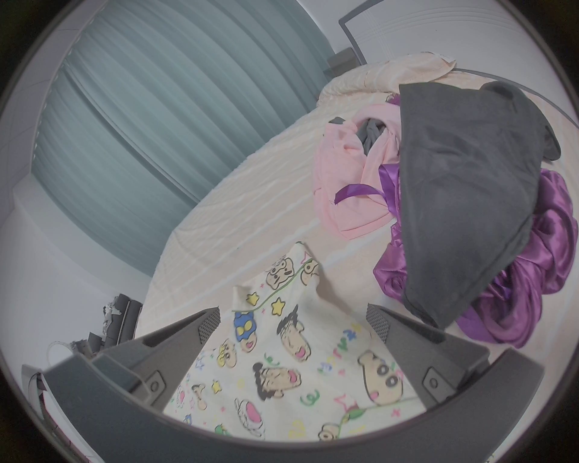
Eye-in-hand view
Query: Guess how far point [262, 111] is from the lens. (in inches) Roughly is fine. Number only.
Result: 39
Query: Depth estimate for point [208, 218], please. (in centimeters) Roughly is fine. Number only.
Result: 64
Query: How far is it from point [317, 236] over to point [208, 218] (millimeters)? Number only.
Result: 569
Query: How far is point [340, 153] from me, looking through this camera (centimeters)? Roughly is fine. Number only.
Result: 20
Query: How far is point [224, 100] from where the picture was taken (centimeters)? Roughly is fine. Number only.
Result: 89
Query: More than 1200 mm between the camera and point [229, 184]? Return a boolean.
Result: False
